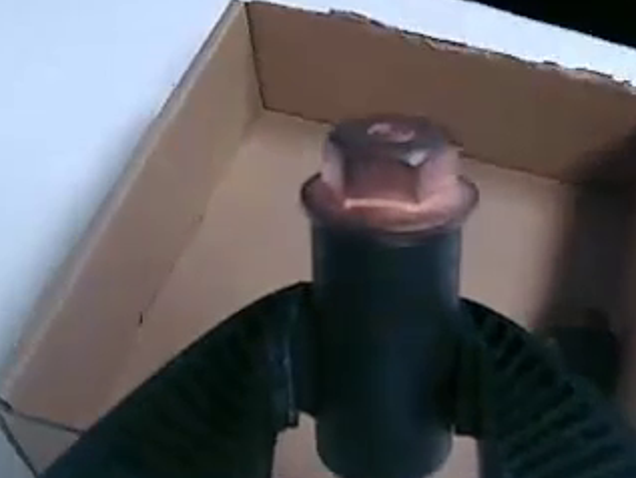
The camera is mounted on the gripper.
Roughly how far is the surface at (149,13) from the surface at (456,101) in the actual scene? Write numbers in words.
Answer:
One hundred thirty-five millimetres.
the depth at the cardboard box @ (161,246)? Write numbers in words.
Answer:
Two hundred seventy-three millimetres.
Which one is farther, camera-wise: the surface at (512,372) or the surface at (456,101)?
Answer:
The surface at (456,101).
How much distance separates the camera from the surface at (149,13)? Write numbers in words.
Answer:
Three hundred fifty-one millimetres.
Which object has the greater depth, the surface at (117,109) or the surface at (29,354)?
Answer:
The surface at (117,109).
